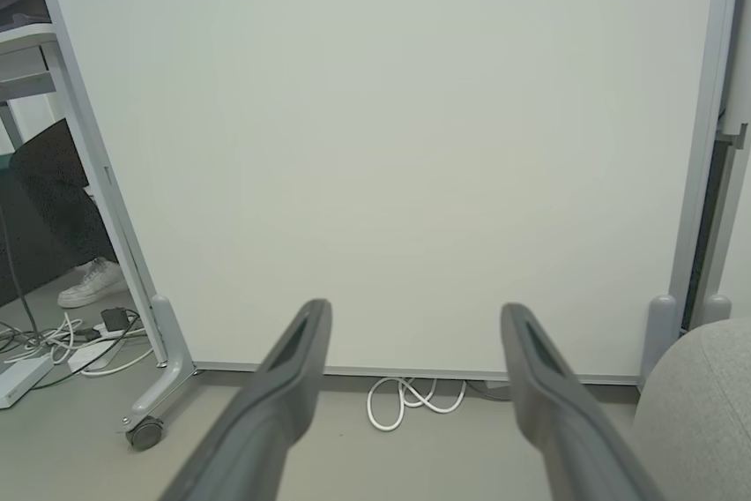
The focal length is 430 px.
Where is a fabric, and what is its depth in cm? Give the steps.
Position in the image: (45, 164)
Opposite edges: (35, 137), (83, 263)
Size in the image = √((83 - 35)² + (263 - 137)²) = 135 px
Real size ≈ 43.0 cm
Depth = focal length × real size / size in the image = 430 × 43.0 / 135 = 137.0 cm
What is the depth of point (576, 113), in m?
0.598
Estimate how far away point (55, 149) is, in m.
1.360
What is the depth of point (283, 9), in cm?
60.5
